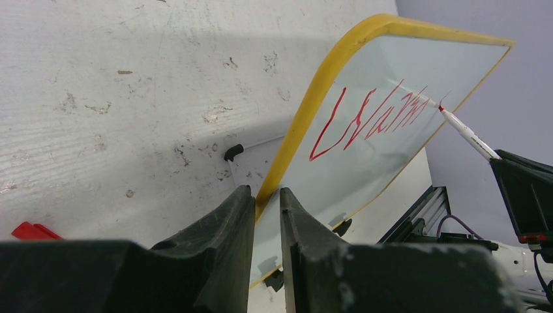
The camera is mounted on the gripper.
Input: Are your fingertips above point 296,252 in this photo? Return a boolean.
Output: True
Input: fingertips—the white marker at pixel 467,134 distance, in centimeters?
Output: 24.7
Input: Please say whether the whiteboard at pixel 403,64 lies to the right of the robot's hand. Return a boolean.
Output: True
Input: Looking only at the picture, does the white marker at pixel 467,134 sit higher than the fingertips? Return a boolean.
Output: True
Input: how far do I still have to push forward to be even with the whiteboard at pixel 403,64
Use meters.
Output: 0.049
